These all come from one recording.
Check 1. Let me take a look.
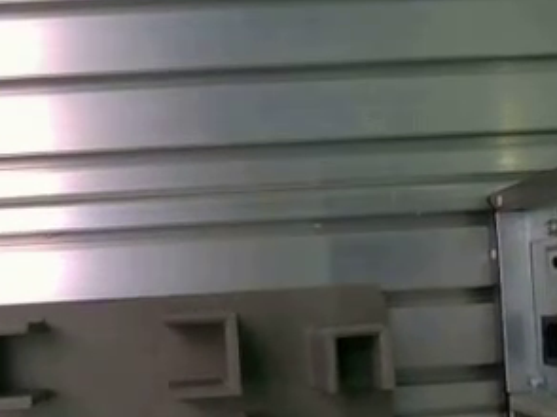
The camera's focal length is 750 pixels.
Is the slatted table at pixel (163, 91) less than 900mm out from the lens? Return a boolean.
True

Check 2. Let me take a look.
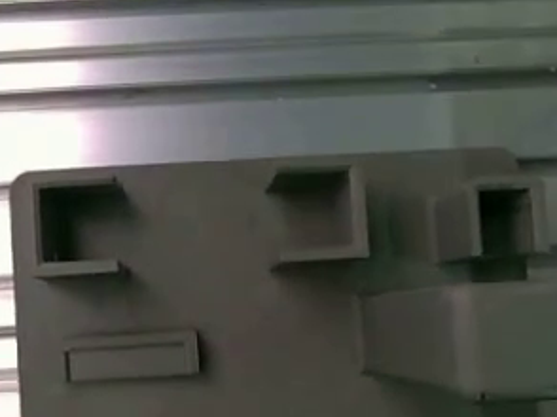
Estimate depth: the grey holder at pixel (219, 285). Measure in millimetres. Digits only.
312

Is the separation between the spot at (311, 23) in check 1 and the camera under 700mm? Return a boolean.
True

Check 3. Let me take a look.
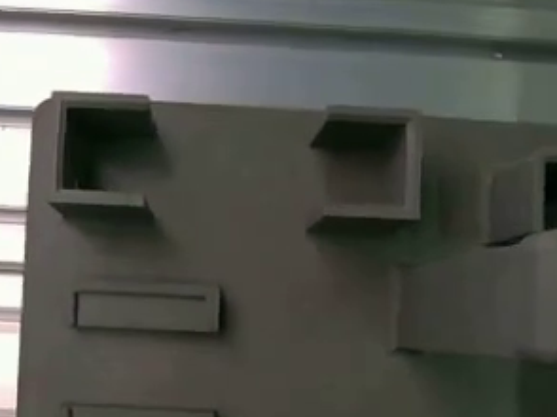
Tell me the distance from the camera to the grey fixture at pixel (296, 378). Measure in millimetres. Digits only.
285

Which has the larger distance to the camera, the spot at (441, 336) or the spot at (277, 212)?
spot at (277, 212)

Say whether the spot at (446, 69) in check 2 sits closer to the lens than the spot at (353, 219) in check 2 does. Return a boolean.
False

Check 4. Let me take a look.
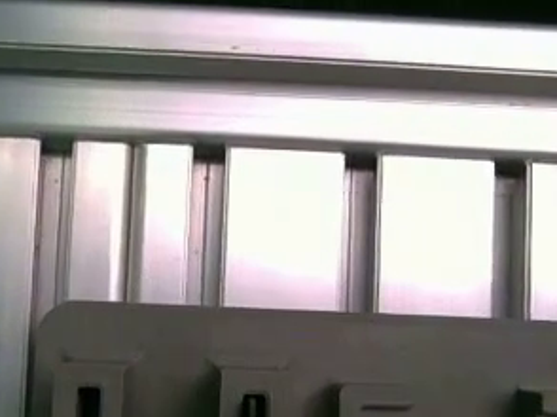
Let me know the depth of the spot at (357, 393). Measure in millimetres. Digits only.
174

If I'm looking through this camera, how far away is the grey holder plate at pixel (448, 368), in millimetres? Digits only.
187

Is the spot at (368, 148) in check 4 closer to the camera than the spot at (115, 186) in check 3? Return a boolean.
True

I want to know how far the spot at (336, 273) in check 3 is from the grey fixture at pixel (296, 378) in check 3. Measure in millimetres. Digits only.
43

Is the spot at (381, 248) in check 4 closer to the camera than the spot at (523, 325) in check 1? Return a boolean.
True

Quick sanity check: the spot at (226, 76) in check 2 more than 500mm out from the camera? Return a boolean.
False

